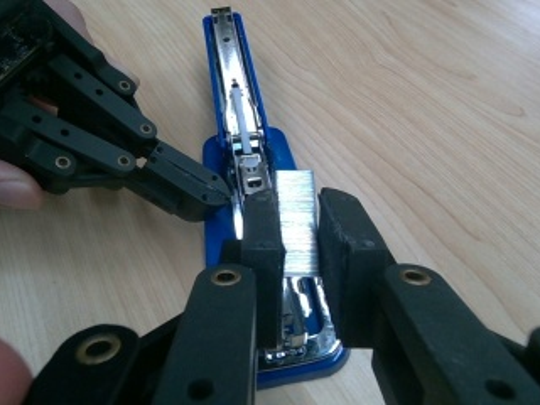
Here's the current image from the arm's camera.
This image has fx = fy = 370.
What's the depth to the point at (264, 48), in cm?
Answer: Roughly 27.7 cm.
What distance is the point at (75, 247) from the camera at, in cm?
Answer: Around 18.7 cm.
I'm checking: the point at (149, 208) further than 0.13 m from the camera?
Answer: Yes
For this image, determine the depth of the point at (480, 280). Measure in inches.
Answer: Estimated at 6.7 in.
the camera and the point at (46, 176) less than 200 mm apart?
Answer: Yes
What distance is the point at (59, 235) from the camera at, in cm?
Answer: Close to 19.2 cm.
